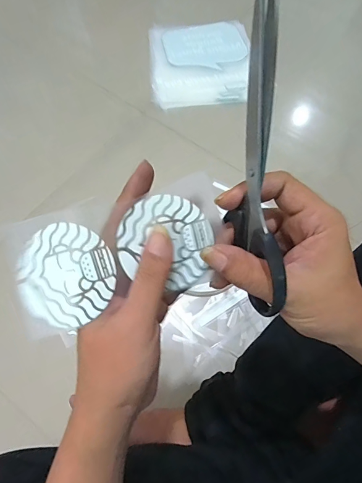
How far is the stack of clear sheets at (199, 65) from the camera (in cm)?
85.9
